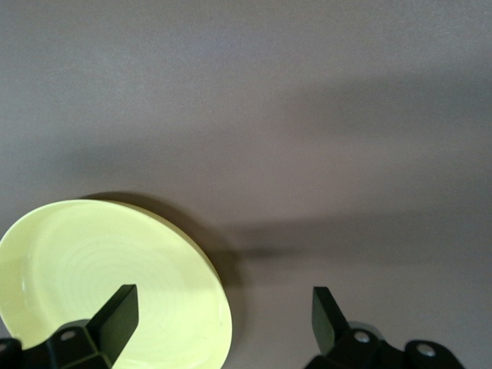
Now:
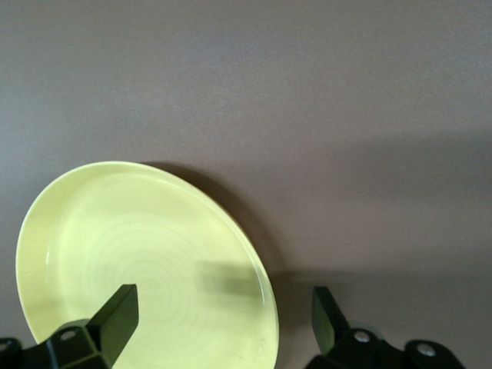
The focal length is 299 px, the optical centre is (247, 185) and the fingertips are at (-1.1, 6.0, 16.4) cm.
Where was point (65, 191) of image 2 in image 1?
[29, 230]
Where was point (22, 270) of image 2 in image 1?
[1, 300]
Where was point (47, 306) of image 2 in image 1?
[30, 323]
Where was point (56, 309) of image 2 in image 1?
[39, 324]
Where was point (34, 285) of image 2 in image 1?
[15, 310]
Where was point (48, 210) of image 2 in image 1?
[14, 247]
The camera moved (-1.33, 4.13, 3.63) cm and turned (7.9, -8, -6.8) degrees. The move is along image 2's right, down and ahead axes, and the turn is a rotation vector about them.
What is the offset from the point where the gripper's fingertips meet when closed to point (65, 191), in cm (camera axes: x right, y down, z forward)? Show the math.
Match in image 1: (29, 230)
Lens distortion: small
Without the rotation = (29, 230) rotated by (-7.9, 8, 6.8) degrees = (77, 245)
Disparity in y = 245 - 191 = 54 px
Pixels from centre = 245 - 185 = 60 px
Depth = (focal length * move down - pixels from centre * move ahead) / disparity = (299 * 4.13 - 60 * 3.63) / 54 = (1234.87 - 217.8) / 54 = 1017.07 / 54 = 18.8 cm
Right of the camera = (x - centre x) * depth / focal length = (65 - 247) * 18.8 / 299 = -11.4 cm
Down from the camera = (y - centre y) * depth / focal length = (191 - 185) * 18.8 / 299 = 0.4 cm
Offset = (right, down, depth) - fingertips = (-11.4, 0.4, 18.8) - (-1.1, 6.0, 16.4) = (-10.3, -5.6, 2.4) cm
If I closed now, would that point be between the fingertips? no
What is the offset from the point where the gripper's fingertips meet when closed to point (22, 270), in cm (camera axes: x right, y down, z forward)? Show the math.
Match in image 1: (1, 300)
Lens distortion: small
Without the rotation = (1, 300) rotated by (-7.9, 8, 6.8) degrees = (40, 308)
Disparity in y = 308 - 270 = 38 px
Pixels from centre = 308 - 185 = 123 px
Depth = (focal length * move down - pixels from centre * move ahead) / disparity = (299 * 4.13 - 123 * 3.63) / 38 = (1234.87 - 446.49) / 38 = 788.38 / 38 = 20.7 cm
Right of the camera: about -15.9 cm
Down from the camera: about 5.9 cm
Offset = (right, down, depth) - fingertips = (-15.9, 5.9, 20.7) - (-1.1, 6.0, 16.4) = (-14.8, -0.1, 4.3) cm
If I closed now, would that point be between the fingertips? no
